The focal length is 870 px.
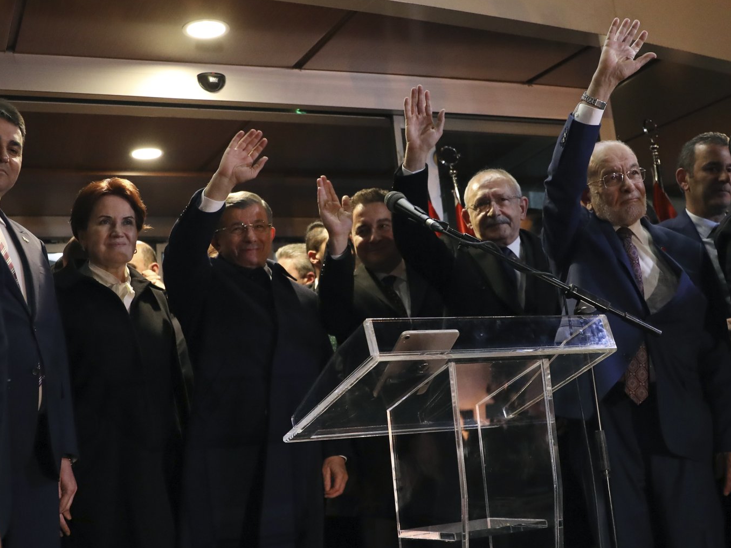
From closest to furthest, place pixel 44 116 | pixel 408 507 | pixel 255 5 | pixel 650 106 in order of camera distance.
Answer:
pixel 408 507
pixel 255 5
pixel 44 116
pixel 650 106

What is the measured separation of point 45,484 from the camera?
2.07m

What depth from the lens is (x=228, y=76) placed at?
14.1 feet

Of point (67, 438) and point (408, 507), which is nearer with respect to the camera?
point (408, 507)

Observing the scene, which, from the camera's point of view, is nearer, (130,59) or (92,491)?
(92,491)

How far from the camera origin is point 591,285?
2667 millimetres

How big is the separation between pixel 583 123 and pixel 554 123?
264 centimetres

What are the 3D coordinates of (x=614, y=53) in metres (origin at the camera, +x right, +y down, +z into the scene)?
(0.78, -0.69, 2.74)

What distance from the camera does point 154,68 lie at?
13.6ft

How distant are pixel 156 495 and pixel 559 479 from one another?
1.34 m

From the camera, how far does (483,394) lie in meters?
1.75

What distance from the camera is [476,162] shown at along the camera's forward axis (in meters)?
5.27

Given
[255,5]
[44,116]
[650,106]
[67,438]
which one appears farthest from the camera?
[650,106]

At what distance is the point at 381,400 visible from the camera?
1836 mm

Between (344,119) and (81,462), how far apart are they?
8.51 feet

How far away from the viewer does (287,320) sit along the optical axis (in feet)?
9.19

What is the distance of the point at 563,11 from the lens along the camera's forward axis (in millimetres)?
4185

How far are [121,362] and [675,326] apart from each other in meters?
1.69

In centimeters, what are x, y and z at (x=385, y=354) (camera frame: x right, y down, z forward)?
(4, 15, 160)

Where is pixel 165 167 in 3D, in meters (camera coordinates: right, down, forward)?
(-1.29, -0.68, 5.57)

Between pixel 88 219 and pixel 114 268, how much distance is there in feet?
0.62

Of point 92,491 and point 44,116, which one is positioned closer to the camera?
point 92,491

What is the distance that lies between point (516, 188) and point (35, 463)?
1.77 m
